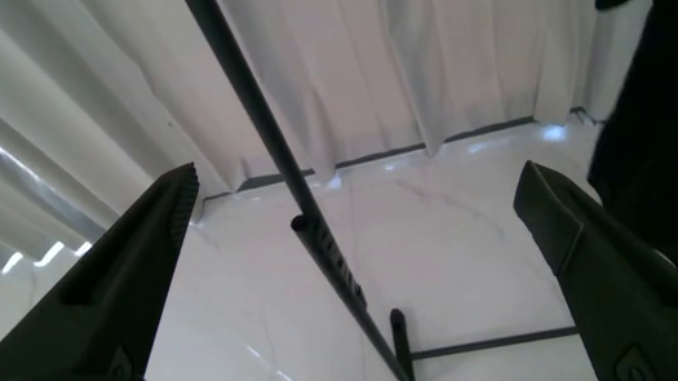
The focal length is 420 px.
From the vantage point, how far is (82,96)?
1.176 m

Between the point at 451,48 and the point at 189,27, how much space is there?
753 millimetres

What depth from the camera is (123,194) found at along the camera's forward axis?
147.3 cm

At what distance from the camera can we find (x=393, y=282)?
1218mm

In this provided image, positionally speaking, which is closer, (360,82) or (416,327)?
(416,327)

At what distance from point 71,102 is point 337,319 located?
0.984m

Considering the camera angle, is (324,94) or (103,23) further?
(324,94)

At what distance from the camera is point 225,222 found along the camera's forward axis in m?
1.549

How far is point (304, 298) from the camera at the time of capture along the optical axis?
49.76 inches

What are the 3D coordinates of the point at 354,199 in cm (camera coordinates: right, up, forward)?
(5.2, -3.2, 145.1)

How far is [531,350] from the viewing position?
1.003m

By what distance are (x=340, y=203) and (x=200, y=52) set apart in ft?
2.156

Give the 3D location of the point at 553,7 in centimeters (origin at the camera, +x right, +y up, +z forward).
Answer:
(57.7, 49.5, 113.5)

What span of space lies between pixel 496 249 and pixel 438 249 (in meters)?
0.159

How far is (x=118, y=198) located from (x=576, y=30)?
5.101 ft

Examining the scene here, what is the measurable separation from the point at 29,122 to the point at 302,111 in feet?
2.710

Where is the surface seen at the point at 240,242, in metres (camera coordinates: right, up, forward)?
(-0.348, -0.184, 1.471)

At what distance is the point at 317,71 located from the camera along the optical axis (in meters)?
1.262

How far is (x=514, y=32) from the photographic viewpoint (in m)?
1.226

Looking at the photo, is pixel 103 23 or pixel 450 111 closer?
pixel 103 23

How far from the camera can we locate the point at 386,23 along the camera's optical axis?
1.129 metres
